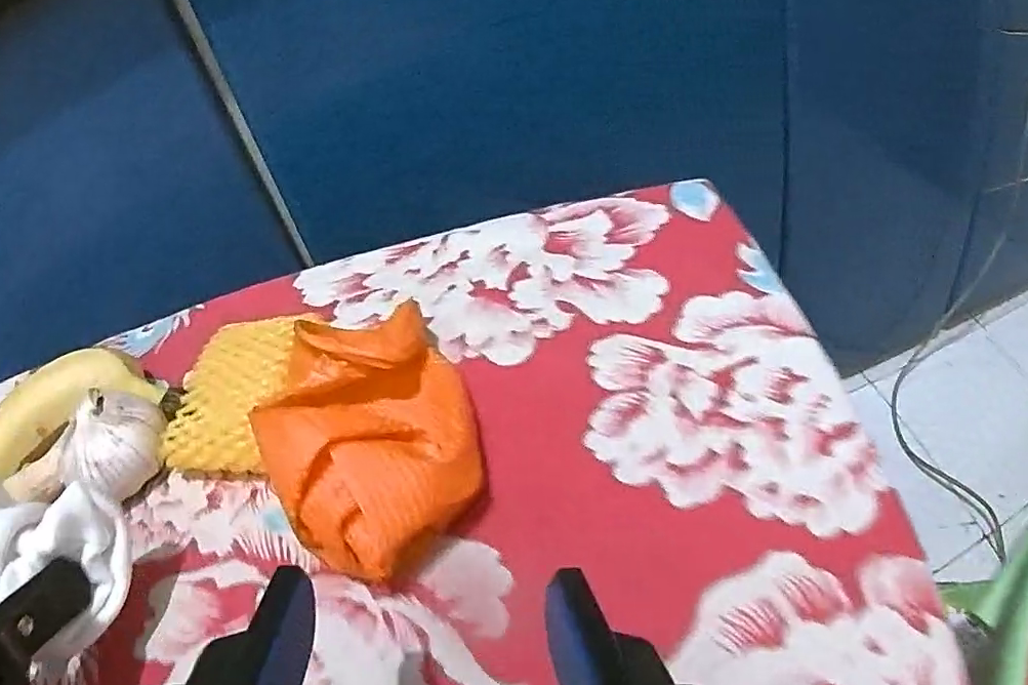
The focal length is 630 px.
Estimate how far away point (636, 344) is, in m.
0.228
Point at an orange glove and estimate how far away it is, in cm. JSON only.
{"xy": [368, 443], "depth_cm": 18.9}
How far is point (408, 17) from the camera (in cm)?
37.5
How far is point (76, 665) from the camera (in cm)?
20.3
